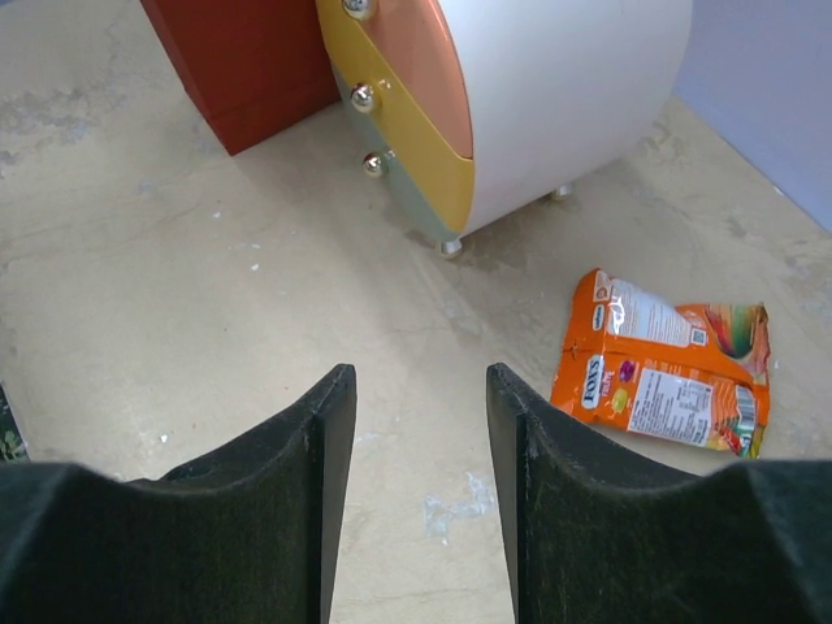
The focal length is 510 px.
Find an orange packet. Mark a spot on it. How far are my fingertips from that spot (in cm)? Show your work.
Where the fingertips would meet: at (420, 373), depth ≈ 15.0 cm
Orange packet: at (651, 367), depth ≈ 39.7 cm
Forward = object depth - fingertip depth = 39.7 - 15.0 = 24.7 cm
Right of the fingertips ≈ 17.8 cm
Down from the fingertips ≈ 2.2 cm
Distance = √(forward² + right² + down²) = √(24.7² + 17.8² + 2.2²) = 30.5 cm
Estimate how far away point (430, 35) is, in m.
0.265
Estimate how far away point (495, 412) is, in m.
0.128
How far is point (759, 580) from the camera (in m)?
0.034
